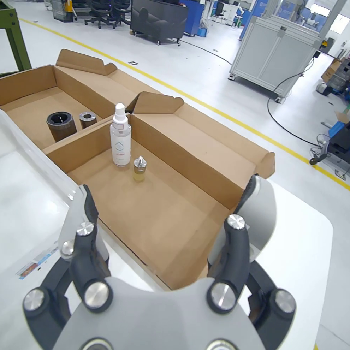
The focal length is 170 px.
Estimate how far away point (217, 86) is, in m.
2.41
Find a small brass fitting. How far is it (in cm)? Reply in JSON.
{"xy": [139, 170], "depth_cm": 34.3}
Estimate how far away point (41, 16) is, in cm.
318.0
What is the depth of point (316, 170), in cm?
159.1
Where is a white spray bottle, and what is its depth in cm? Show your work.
Location: (119, 141)
Edges: (110, 134), (131, 134)
Size in the image = 131 - 110 = 21 px
True size ≈ 3.9 cm
Depth = focal length × true size / size in the image = 170 × 3.9 / 21 = 31.6 cm
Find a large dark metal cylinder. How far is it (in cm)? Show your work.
Location: (59, 126)
Edges: (49, 130), (73, 119)
Size in the image = √((73 - 49)² + (130 - 119)²) = 26 px
True size ≈ 5.2 cm
Depth = focal length × true size / size in the image = 170 × 5.2 / 26 = 34.0 cm
